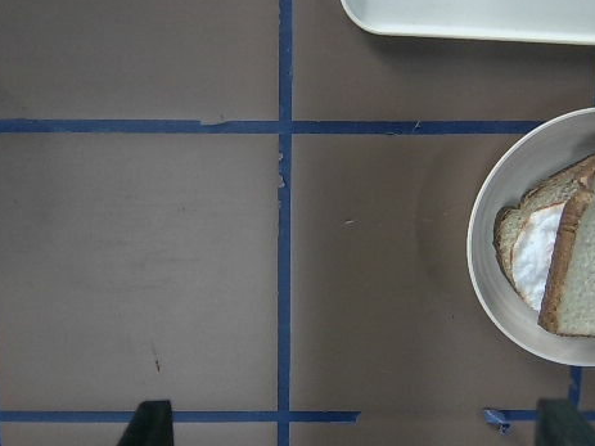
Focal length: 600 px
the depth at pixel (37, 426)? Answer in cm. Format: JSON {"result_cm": 50.1}
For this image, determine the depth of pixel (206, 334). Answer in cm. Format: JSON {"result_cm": 48.6}
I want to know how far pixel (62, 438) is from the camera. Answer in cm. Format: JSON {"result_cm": 50.4}
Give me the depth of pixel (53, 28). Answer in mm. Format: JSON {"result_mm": 439}
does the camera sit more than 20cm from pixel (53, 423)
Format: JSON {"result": true}
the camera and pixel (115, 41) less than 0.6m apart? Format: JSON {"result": true}
